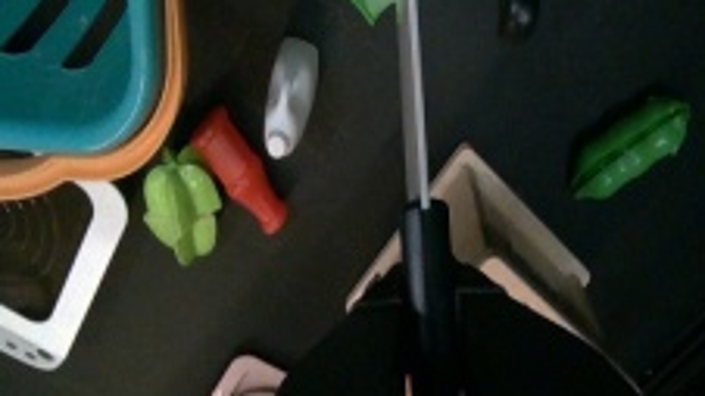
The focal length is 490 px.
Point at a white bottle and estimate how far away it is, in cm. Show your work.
Pixel: (291, 88)
Edge pixels: (271, 95), (311, 102)
Size in the image = sqrt((311 - 271)^2 + (102 - 95)^2) = 41 px
Actual size: about 2.6 cm
Distance from the camera = focal length * actual size / size in the image = 490 * 2.6 / 41 = 31.1 cm
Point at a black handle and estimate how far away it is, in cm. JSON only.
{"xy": [432, 335], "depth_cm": 11.1}
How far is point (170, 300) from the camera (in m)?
0.416
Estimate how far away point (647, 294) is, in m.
0.435
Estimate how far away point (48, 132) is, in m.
0.213
